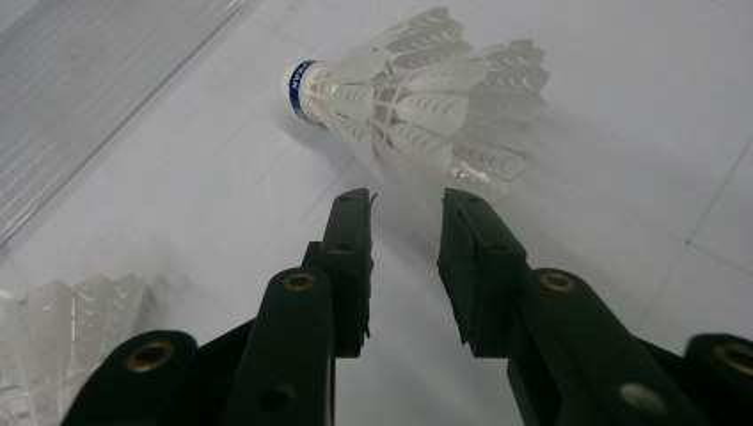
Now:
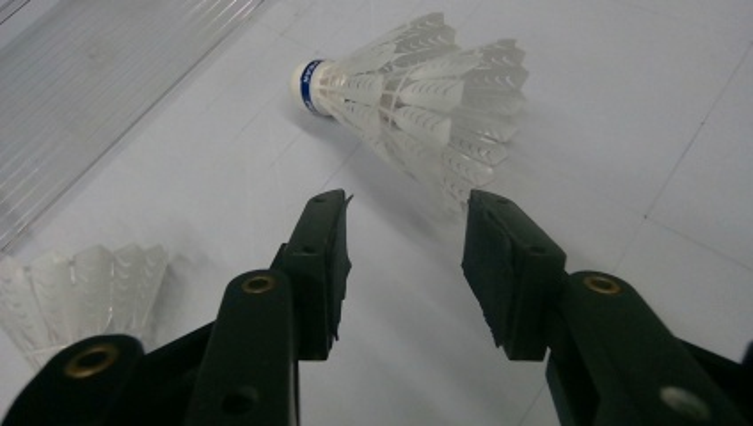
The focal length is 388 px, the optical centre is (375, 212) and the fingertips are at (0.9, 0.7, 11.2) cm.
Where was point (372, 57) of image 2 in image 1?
[365, 61]
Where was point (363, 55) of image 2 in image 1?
[356, 58]
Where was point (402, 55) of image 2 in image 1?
[402, 54]
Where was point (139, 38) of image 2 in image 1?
[123, 36]
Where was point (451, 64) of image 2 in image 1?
[457, 71]
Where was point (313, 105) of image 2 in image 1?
[303, 112]
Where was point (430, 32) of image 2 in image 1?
[433, 29]
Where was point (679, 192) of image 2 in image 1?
[729, 213]
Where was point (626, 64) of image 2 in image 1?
[663, 61]
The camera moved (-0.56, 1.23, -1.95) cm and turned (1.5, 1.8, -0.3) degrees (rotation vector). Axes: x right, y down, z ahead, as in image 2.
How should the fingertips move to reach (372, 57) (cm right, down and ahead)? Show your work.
Match in image 1: (365, 61)
Lens distortion: small
With the camera's turn undone = (365, 61) rotated by (-1.5, -1.8, 0.3) degrees = (354, 72)
Shift in x = 354 - 372 = -18 px
Pixels from centre = 354 - 375 = -21 px
Depth = (focal length * move right - pixels from centre * move ahead) / shift = (388 * (-0.56) - (-21) * (-1.95)) / (-18) = (-217.28 - 40.95) / (-18) = -258.23 / (-18) = 14.3 cm
Right of the camera = (x - centre x) * depth / focal length = (372 - 375) * 14.3 / 388 = -0.1 cm
Down from the camera = (y - centre y) * depth / focal length = (57 - 212) * 14.3 / 388 = -5.7 cm
From the fingertips = (right, down, depth) - fingertips = (-0.1, -5.7, 14.3) - (0.9, 0.7, 11.2) = (-1.0, -6.4, 3.1) cm
Between the fingers? no
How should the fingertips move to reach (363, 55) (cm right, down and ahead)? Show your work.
Match in image 1: (356, 58)
Lens distortion: small
With the camera's turn undone = (356, 58) rotated by (-1.5, -1.8, 0.3) degrees = (345, 69)
Shift in x = 345 - 363 = -18 px
Pixels from centre = 345 - 375 = -30 px
Depth = (focal length * move right - pixels from centre * move ahead) / shift = (388 * (-0.56) - (-30) * (-1.95)) / (-18) = (-217.28 - 58.5) / (-18) = -275.78 / (-18) = 15.3 cm
Right of the camera = (x - centre x) * depth / focal length = (363 - 375) * 15.3 / 388 = -0.5 cm
Down from the camera = (y - centre y) * depth / focal length = (55 - 212) * 15.3 / 388 = -6.2 cm
From the fingertips = (right, down, depth) - fingertips = (-0.5, -6.2, 15.3) - (0.9, 0.7, 11.2) = (-1.4, -6.9, 4.1) cm
Between the fingers? no
